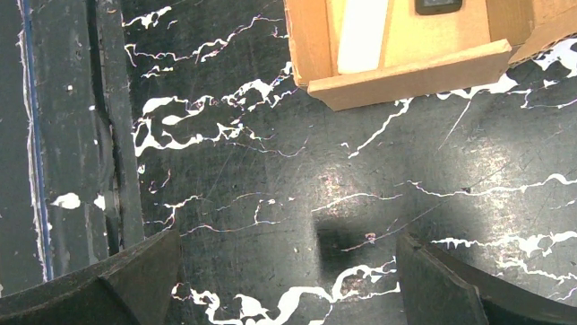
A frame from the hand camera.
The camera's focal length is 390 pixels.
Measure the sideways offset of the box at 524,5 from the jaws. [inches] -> 3.9 inches to the right
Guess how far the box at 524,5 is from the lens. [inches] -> 6.2 inches
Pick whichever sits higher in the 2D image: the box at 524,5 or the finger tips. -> the box at 524,5
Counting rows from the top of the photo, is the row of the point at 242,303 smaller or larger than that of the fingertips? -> larger
